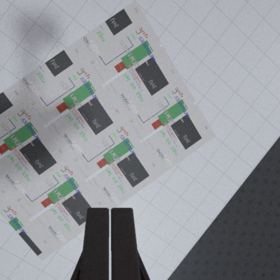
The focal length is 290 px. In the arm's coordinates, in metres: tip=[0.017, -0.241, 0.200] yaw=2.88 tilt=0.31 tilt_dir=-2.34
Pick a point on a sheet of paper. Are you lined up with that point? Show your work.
Sheet of paper: pixel (80, 131)
Spot straight below the gripper: (78, 129)
Error right in the image ~ 0.003 m
Error up in the image ~ -0.003 m
Image right, in the arm's axes = (cos(yaw), sin(yaw)) = (cos(2.88), sin(2.88)) = (-0.966, 0.259)
Image up, in the arm's axes = (-sin(yaw), cos(yaw)) = (-0.259, -0.966)
Move = error right * image right + error up * image up = 0.003 * (-0.966, 0.259) + (-0.003) * (-0.259, -0.966) = (-0.002, 0.004) m
Goal = tip + move = (0.017, -0.241) + (-0.002, 0.004) = (0.015, -0.237) m
Length of the move = sqrt((-0.002)**2 + 0.004**2) = 0.004 m
Lined up (within 0.02 m)? 0.004 < 0.02, so yes
